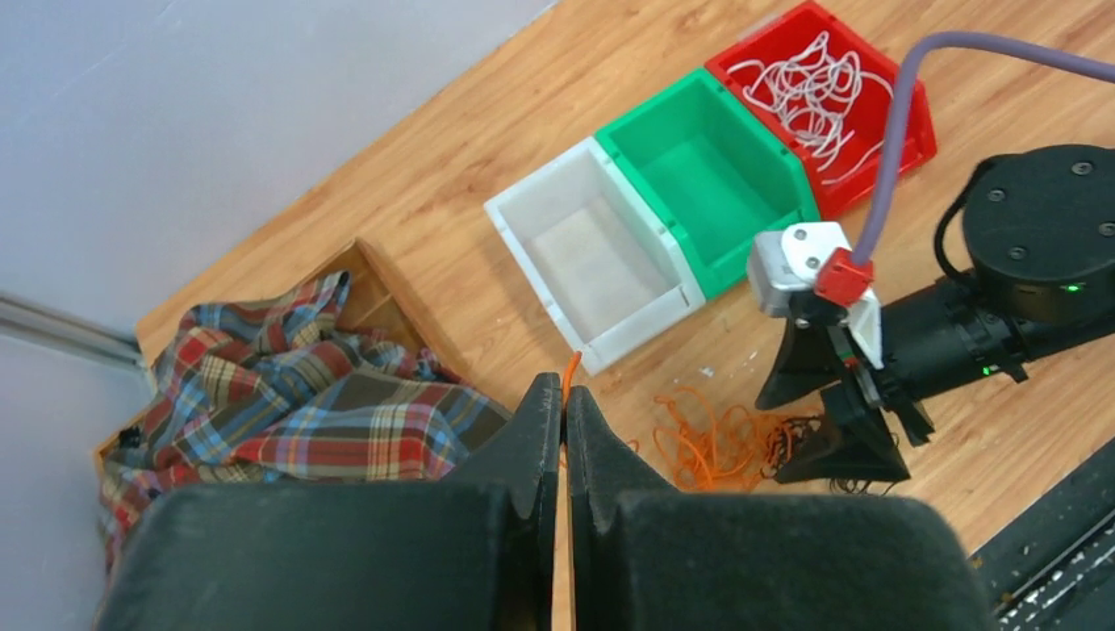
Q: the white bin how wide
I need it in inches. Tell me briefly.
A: About 4.7 in across.
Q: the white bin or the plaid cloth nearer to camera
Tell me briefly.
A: That would be the plaid cloth.
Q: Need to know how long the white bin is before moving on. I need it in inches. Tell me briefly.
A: Roughly 7.3 in.
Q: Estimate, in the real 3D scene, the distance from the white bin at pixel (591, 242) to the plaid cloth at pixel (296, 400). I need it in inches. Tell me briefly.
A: That's roughly 12.0 in.
